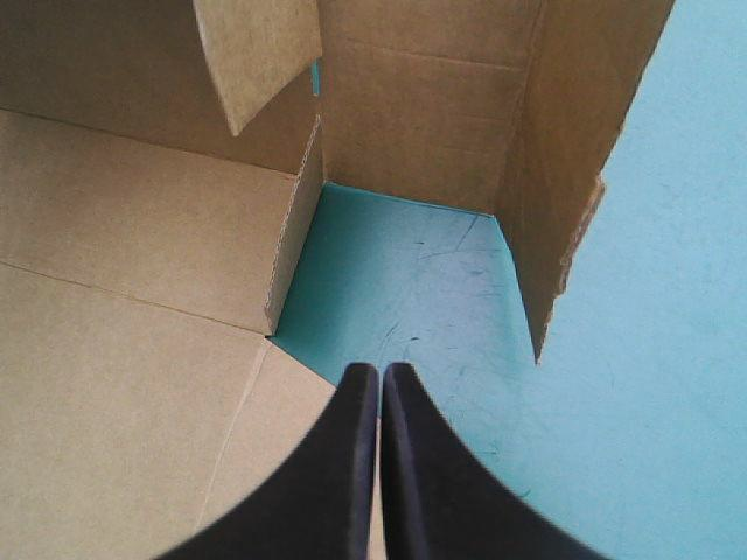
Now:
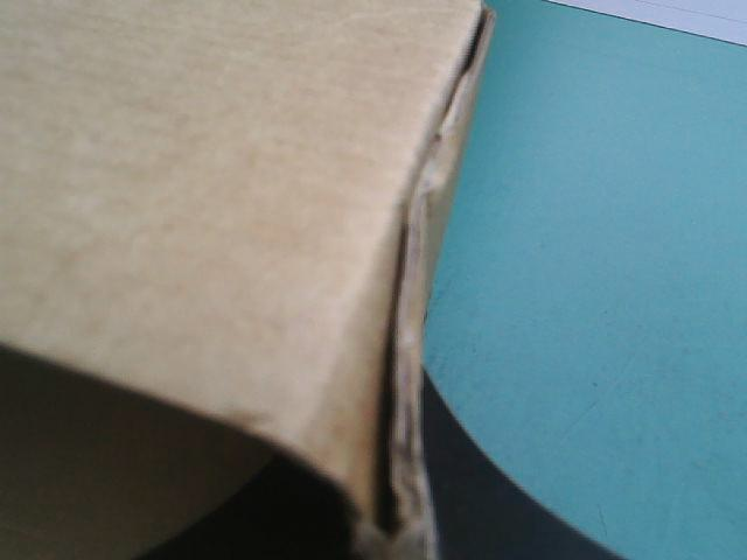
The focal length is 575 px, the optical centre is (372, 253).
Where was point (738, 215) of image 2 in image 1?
out of view
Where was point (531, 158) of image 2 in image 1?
out of view
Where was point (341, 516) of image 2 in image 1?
on the gripper
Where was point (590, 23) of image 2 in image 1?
out of view
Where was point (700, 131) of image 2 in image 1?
out of view
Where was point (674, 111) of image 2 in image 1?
out of view
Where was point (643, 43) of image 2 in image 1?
out of view
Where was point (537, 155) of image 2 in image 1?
out of view
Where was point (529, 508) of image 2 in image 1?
on the gripper
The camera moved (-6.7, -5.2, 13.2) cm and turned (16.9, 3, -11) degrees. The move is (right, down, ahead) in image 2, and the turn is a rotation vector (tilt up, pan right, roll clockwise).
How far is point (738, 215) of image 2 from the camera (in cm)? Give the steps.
Same point in image 1: out of view, so can't triangulate
Estimated depth ≈ 31.3 cm
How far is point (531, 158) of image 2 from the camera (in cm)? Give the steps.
Same point in image 1: out of view, so can't triangulate
Estimated depth ≈ 33.8 cm
